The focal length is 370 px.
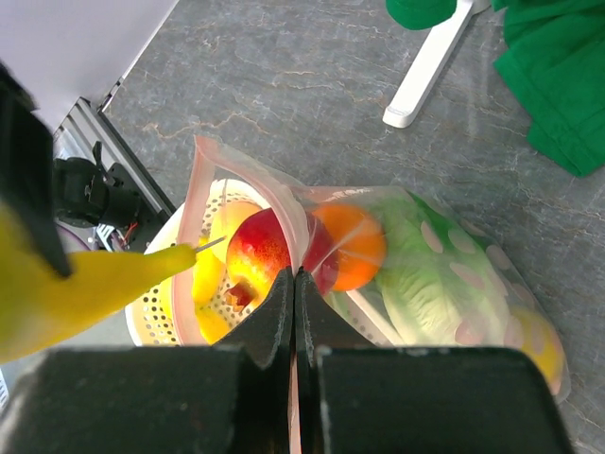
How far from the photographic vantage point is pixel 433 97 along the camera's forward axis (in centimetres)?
43.4

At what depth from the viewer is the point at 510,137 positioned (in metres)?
0.39

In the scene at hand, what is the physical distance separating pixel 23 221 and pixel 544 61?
0.45 meters

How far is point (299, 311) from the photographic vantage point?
0.10m

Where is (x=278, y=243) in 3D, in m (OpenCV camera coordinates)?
(-0.013, 0.009, 0.209)

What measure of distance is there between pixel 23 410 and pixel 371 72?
1.661ft

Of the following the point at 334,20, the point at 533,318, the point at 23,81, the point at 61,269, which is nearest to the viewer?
the point at 61,269

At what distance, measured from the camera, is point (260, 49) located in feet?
1.84

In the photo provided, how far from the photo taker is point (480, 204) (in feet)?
1.29

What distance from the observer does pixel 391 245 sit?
28.6 centimetres

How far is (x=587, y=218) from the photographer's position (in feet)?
1.15

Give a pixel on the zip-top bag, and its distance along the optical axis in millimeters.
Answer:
[474, 284], 279 millimeters

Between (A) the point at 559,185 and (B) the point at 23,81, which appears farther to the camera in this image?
(B) the point at 23,81

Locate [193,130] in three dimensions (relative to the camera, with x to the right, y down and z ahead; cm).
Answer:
(-17.3, -15.6, 59.4)

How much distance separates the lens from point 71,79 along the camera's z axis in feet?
2.35

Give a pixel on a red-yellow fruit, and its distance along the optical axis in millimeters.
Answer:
(257, 255), 212 millimeters

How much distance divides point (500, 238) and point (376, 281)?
0.17 m

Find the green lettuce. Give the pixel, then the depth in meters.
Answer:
[416, 274], 0.279 meters

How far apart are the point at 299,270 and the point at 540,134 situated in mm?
351

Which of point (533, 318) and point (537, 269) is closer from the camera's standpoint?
point (533, 318)

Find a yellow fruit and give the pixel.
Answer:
(536, 345)
